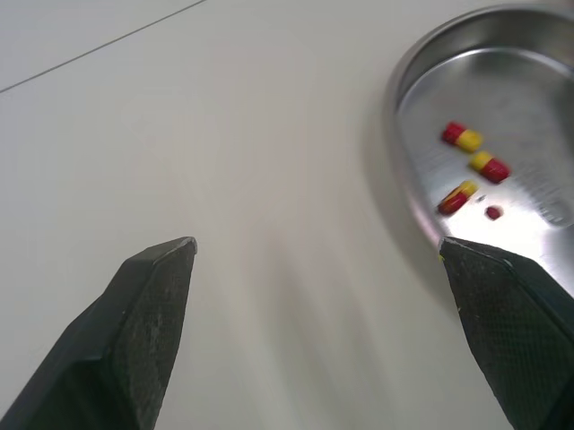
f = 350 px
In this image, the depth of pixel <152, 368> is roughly 6.8 cm.
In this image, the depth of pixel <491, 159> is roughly 16.7 cm.
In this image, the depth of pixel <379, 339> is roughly 15.2 cm.
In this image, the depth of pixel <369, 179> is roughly 18.6 cm.
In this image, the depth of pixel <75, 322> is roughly 6.0 cm.
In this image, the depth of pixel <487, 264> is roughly 7.8 cm.
